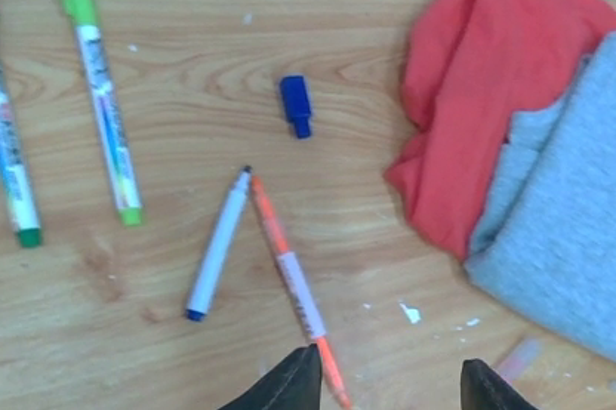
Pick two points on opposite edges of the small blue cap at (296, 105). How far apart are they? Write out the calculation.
Real size ≈ 3.5 cm
Opposite edges: (290, 74), (304, 138)
Apparent size = √((304 − 290)² + (138 − 74)²) = 66 px
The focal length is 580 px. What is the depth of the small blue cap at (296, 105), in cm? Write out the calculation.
Depth = focal length × real size / apparent size = 580 × 3.5 / 66 = 30.8 cm
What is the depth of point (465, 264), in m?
0.349
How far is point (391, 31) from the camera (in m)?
0.355
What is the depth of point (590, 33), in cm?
38.2
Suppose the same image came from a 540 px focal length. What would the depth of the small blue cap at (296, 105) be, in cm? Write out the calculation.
Depth = focal length × real size / apparent size = 540 × 3.5 / 66 = 28.6 cm
